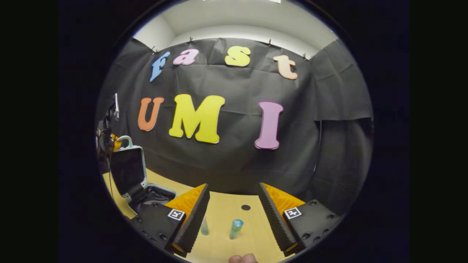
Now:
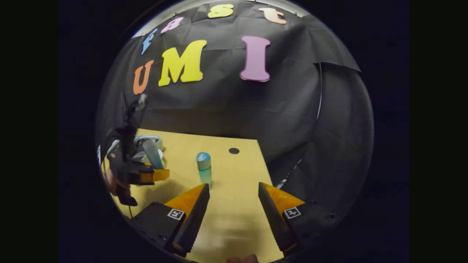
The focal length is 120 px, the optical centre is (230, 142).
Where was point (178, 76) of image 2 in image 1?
[193, 133]
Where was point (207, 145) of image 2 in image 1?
[221, 201]
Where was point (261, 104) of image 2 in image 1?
[269, 167]
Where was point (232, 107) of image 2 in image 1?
[243, 170]
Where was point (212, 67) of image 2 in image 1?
[229, 131]
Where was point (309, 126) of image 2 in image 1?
[307, 180]
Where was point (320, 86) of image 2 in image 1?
[319, 143]
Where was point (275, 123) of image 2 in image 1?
[279, 182]
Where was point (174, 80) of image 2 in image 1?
[188, 136]
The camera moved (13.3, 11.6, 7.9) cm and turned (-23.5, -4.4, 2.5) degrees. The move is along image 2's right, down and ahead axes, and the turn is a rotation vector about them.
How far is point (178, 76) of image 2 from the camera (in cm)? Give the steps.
Match in image 1: (193, 133)
Lens distortion: too large to triangulate
Estimated depth ≈ 59.7 cm
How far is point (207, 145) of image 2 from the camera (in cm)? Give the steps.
Match in image 1: (221, 201)
Lens distortion: too large to triangulate
Estimated depth ≈ 66.9 cm
